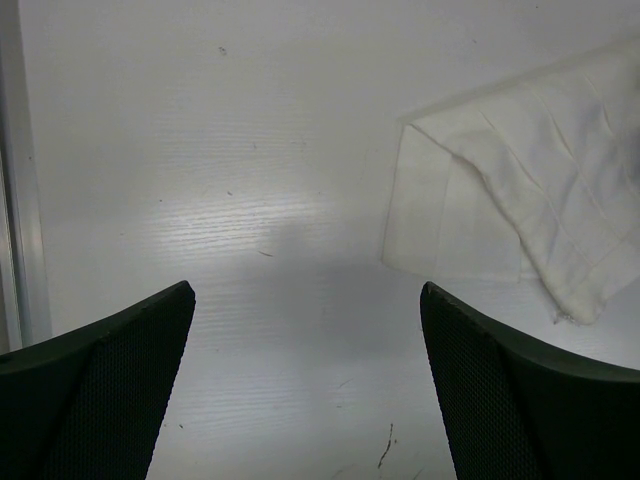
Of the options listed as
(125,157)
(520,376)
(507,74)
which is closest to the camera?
(520,376)

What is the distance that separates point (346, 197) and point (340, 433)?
19.9 centimetres

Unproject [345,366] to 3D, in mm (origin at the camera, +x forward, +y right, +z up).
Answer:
(330, 21, -103)

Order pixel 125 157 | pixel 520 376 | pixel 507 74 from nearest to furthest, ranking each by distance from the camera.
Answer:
pixel 520 376, pixel 125 157, pixel 507 74

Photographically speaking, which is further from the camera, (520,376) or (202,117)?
(202,117)

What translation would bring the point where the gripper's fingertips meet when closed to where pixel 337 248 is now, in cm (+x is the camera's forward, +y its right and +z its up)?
(17.7, 2.1, 1.3)

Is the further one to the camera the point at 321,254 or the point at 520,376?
the point at 321,254

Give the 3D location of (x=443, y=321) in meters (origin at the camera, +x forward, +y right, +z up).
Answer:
(0.117, 0.037, -0.023)

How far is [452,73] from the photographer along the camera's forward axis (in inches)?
13.06

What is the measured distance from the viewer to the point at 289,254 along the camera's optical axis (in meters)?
0.32

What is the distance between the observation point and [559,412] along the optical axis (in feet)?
0.20

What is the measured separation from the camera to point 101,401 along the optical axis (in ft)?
0.28

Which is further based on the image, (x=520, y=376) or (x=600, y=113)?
(x=600, y=113)

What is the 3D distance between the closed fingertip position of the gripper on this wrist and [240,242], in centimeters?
18.1

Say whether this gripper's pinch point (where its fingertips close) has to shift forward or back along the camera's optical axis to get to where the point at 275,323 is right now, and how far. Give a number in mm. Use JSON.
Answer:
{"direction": "forward", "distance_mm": 174}

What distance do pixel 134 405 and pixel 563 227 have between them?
35.9 centimetres

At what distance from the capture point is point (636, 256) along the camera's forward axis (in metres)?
0.34

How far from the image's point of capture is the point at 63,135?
1.001 feet

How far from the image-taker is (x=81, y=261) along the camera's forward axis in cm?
30.9

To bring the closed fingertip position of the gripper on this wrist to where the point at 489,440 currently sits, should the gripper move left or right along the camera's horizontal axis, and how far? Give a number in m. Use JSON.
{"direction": "right", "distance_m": 0.043}

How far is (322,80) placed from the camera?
0.32 metres

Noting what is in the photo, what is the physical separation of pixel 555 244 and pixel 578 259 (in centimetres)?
2.5

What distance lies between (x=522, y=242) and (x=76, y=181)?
373mm

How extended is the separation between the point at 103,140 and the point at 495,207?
328 millimetres

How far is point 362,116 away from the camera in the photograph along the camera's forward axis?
1.069 ft

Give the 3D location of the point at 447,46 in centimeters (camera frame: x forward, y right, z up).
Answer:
(33.1, 10.8, 16.7)

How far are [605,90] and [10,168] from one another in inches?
19.75
